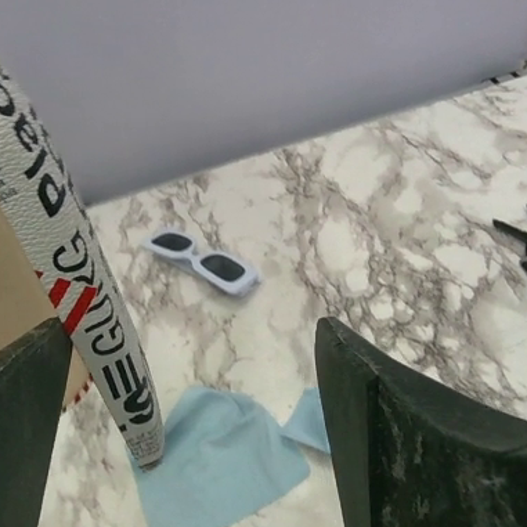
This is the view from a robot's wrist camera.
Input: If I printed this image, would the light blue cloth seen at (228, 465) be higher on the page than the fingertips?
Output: no
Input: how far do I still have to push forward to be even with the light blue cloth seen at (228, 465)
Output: around 7.8 centimeters
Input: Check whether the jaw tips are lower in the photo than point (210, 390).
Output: no
